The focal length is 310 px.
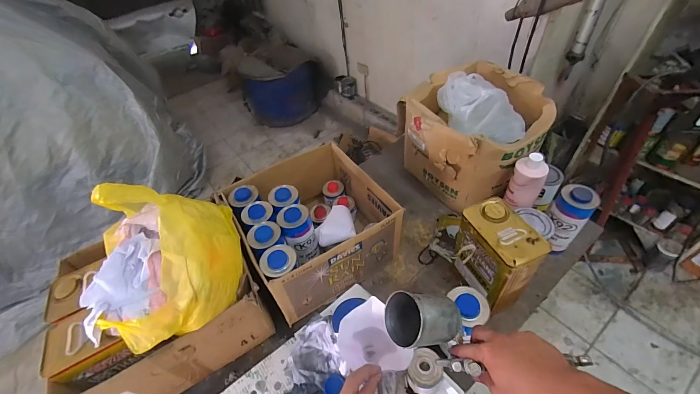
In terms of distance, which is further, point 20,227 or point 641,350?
point 20,227

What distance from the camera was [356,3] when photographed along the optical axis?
2.086 m

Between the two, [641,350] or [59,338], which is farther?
[641,350]

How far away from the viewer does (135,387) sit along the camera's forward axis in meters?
0.606

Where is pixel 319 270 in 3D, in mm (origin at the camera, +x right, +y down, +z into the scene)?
(-70, 171, 718)

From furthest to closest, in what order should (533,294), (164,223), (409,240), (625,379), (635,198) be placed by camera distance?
1. (635,198)
2. (625,379)
3. (409,240)
4. (533,294)
5. (164,223)

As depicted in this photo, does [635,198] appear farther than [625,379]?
Yes

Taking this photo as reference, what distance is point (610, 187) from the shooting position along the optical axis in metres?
1.438

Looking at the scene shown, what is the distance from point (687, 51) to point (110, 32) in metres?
2.920

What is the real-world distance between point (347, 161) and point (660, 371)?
5.058 feet

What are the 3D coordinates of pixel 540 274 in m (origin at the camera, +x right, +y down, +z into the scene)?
(0.501, 0.204, 0.811)

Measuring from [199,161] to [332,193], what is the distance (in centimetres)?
146.4

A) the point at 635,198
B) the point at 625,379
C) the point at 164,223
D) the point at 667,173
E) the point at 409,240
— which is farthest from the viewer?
the point at 635,198

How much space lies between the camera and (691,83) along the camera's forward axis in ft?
3.509

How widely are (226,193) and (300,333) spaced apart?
0.426 m

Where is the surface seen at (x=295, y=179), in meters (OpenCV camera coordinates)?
(-0.173, -0.055, 0.974)

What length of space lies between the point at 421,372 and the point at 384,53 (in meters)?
2.016

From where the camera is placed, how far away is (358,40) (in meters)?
2.232

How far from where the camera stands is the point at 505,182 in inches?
36.05

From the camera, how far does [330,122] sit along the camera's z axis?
273.9 centimetres

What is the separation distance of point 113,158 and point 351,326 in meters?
1.752

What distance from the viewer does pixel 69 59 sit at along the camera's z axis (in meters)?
1.417

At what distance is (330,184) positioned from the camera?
40.27 inches
